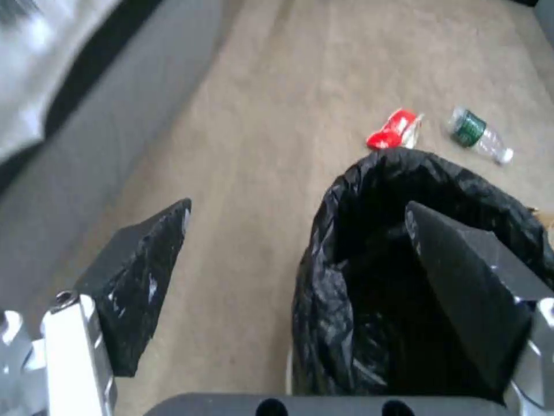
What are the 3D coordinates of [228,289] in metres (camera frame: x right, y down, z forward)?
(-0.086, 0.103, 0.490)

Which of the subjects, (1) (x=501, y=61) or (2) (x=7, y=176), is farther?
(1) (x=501, y=61)

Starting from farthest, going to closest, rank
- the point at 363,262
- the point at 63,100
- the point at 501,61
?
the point at 501,61, the point at 363,262, the point at 63,100

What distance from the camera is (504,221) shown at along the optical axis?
289 mm

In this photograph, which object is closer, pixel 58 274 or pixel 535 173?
pixel 58 274

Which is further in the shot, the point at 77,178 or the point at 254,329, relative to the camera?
the point at 254,329

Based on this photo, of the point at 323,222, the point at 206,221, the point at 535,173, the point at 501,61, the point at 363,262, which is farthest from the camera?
the point at 501,61

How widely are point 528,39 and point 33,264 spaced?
1634 mm

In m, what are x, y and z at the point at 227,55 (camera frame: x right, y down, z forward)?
(-0.148, -0.338, 0.811)

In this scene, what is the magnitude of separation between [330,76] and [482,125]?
411 mm

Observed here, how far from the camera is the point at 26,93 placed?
0.200 metres

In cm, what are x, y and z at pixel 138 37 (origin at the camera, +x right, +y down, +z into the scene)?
(-21.9, -20.5, 43.9)

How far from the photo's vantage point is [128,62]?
1.399 ft

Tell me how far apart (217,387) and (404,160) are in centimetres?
35.1

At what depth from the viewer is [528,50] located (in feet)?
3.528

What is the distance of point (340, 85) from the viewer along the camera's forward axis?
2.666 ft

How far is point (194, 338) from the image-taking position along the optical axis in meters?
0.446

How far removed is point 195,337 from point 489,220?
415mm

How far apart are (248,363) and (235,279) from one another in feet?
0.361

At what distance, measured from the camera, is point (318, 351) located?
20.8cm

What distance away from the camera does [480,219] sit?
0.302 m

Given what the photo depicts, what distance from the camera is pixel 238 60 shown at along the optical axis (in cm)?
80.4

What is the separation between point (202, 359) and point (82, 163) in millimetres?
273
